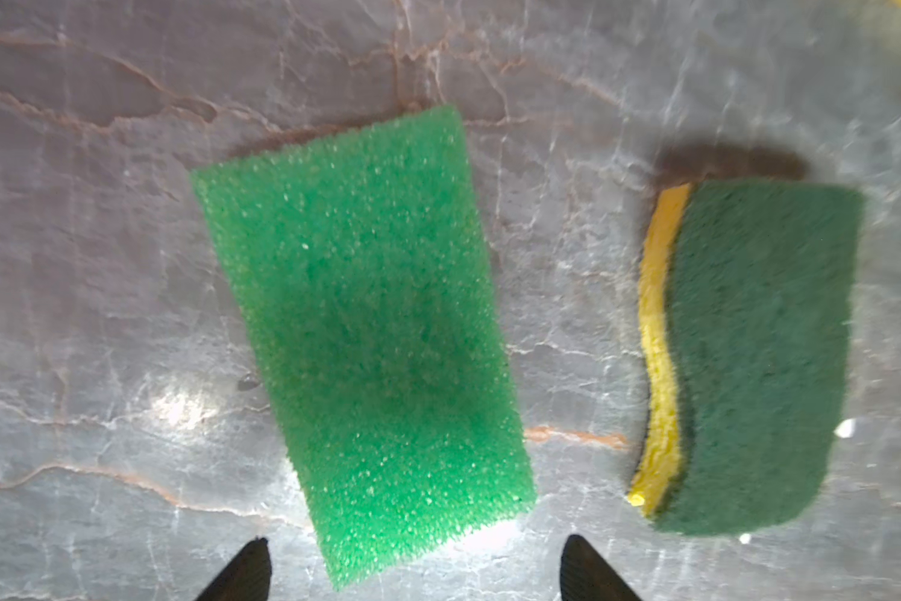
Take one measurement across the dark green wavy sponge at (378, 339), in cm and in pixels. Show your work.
Physical size ≈ 6.5 cm
Edge pixels: (263, 380), (492, 300)
Apparent size = √((492 - 263)² + (380 - 300)²) = 243 px
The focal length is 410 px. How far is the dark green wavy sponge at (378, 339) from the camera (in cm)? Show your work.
Distance = focal length × physical size / apparent size = 410 × 6.5 / 243 = 11.0 cm
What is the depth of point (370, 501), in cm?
11.3
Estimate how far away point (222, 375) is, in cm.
12.3
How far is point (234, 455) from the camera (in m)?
0.13
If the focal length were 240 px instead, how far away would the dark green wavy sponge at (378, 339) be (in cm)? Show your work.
Distance = focal length × physical size / apparent size = 240 × 6.5 / 243 = 6.4 cm
